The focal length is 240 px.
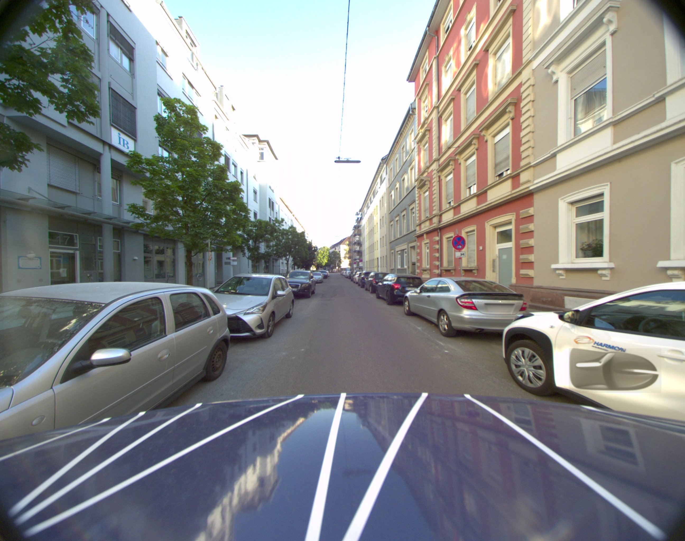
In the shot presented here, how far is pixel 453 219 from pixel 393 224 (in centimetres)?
1474

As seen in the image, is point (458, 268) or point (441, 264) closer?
point (458, 268)

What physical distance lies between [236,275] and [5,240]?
2064 centimetres

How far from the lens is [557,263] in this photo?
7364mm

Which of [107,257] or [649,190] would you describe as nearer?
[649,190]

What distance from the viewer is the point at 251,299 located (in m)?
6.01

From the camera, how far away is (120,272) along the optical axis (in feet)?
36.8

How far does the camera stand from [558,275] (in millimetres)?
7318

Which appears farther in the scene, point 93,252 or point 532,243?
point 93,252

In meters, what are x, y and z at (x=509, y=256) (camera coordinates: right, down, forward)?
(6.70, -0.69, 9.71)

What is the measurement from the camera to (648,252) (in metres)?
5.21

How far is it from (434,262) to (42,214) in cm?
1751

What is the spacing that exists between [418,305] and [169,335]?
20.3ft

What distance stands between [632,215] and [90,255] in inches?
788

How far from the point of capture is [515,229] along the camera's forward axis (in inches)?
354

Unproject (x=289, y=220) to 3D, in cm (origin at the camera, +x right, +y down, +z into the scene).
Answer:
(-1190, -1157, 5299)

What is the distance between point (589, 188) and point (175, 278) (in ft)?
63.3

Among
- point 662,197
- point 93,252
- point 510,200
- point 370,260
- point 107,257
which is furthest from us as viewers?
point 370,260

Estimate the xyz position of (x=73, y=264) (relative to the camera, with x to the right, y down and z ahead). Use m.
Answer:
(-12.59, -0.43, 11.21)

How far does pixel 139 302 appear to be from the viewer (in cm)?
274

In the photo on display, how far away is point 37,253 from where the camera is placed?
799 centimetres

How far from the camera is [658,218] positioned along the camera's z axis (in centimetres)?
504

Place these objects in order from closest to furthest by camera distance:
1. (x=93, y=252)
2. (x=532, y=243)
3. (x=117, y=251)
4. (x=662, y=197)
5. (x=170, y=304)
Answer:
(x=170, y=304) < (x=662, y=197) < (x=532, y=243) < (x=117, y=251) < (x=93, y=252)
